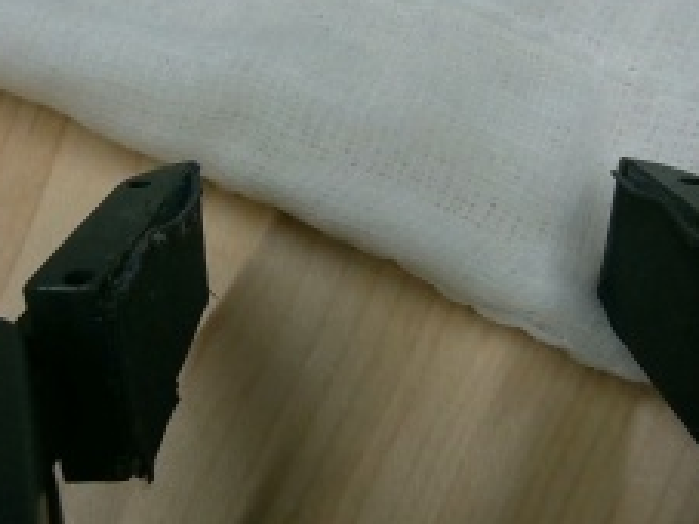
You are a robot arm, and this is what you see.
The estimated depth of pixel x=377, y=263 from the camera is 111mm.
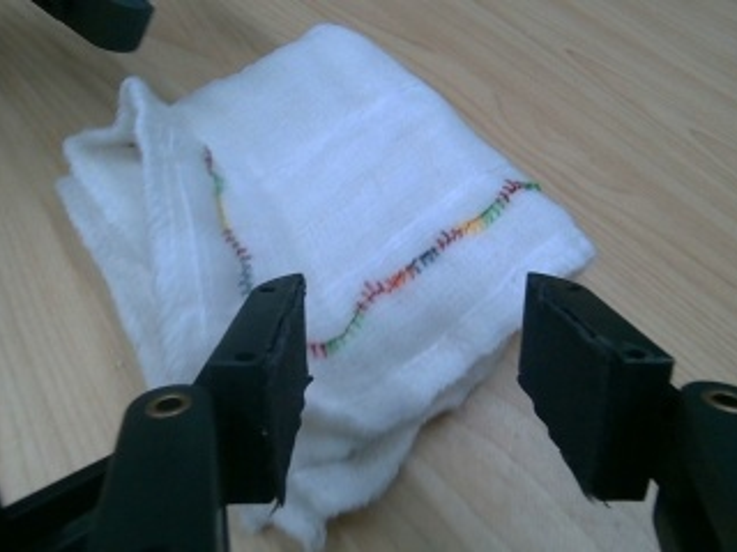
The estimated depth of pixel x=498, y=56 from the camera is 255mm.
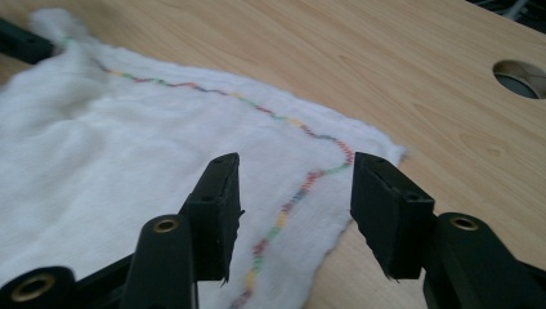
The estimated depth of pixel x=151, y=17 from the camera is 268mm.
